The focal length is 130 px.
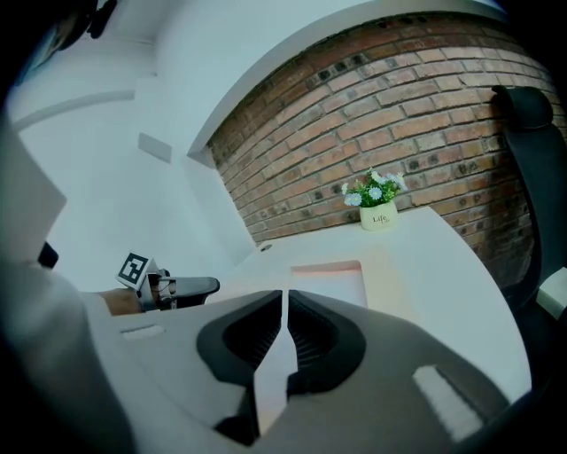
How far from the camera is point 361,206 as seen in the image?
0.396 m

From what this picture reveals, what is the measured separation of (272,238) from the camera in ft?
2.467

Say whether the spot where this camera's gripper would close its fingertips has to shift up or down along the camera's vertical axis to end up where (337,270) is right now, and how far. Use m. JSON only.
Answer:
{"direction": "down", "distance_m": 0.048}

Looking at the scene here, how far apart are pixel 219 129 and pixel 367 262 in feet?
2.857

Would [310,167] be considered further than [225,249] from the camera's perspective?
No

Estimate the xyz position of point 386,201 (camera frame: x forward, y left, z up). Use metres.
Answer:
(0.339, -0.291, 0.066)

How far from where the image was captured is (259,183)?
2.094ft

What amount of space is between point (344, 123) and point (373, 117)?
0.099 m

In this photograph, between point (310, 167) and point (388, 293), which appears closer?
point (388, 293)

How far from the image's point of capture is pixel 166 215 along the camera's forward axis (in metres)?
0.542

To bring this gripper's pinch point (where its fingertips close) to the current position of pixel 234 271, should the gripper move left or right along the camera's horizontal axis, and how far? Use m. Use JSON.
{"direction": "left", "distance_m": 0.233}

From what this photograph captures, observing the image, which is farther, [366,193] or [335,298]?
[366,193]

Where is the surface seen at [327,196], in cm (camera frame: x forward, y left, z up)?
(51.3, -15.8, 11.0)

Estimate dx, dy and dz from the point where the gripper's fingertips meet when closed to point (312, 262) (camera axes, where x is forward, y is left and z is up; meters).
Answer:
(0.193, -0.065, -0.035)

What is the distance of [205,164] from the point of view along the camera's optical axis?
0.689 metres

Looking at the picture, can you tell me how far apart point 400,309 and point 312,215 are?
0.484 metres

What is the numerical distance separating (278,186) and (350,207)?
0.319 metres

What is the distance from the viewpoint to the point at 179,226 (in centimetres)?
57.5

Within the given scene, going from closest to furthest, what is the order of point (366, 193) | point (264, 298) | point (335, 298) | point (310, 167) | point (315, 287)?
point (264, 298), point (335, 298), point (315, 287), point (366, 193), point (310, 167)

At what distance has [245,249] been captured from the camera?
805 millimetres

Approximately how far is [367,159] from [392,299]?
1.405 feet

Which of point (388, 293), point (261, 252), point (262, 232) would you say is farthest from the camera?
point (262, 232)

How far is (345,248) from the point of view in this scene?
0.379 metres

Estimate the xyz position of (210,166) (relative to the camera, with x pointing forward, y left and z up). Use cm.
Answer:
(70.8, 46.0, 34.9)

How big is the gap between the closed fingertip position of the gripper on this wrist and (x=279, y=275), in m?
0.314

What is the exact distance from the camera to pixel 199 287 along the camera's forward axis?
19.9 centimetres

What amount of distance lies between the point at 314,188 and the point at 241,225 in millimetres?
510
